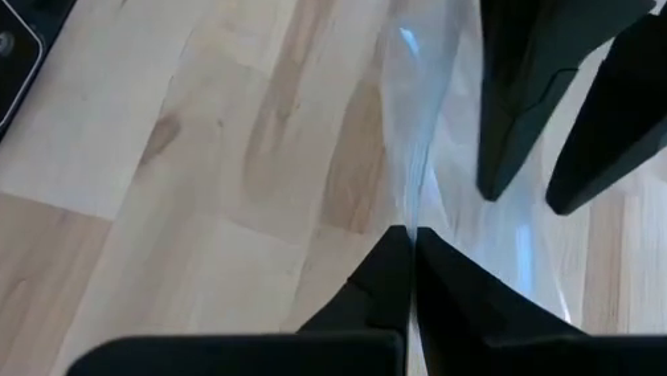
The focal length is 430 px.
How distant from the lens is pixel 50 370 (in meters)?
0.183

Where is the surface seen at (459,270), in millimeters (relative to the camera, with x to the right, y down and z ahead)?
(24, 15, 79)

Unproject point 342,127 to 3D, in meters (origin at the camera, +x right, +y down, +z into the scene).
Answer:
(0.005, -0.033, 0.235)

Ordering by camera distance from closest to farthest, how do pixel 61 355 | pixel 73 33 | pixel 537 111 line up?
pixel 537 111 → pixel 61 355 → pixel 73 33

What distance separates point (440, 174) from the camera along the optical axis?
0.805ft

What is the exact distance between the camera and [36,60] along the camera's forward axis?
192mm

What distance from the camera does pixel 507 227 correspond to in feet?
0.822

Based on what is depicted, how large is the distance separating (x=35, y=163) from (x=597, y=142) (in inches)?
8.82

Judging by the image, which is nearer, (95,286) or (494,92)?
(494,92)

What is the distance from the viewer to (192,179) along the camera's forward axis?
21.0 cm

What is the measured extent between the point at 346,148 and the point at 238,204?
0.063m

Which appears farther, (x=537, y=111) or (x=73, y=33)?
(x=73, y=33)

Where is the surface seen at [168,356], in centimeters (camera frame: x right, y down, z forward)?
(-1.4, 1.4, 3.7)

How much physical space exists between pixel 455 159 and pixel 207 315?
0.516 feet

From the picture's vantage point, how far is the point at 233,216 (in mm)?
212

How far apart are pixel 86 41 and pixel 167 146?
0.204ft

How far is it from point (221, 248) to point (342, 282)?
61mm

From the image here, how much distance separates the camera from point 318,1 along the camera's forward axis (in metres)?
0.246

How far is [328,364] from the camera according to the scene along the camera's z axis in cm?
3.6

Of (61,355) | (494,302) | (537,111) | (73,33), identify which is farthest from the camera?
(73,33)

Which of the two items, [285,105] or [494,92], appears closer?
[494,92]

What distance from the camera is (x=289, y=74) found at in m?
0.233

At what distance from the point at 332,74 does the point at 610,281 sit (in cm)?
22.0
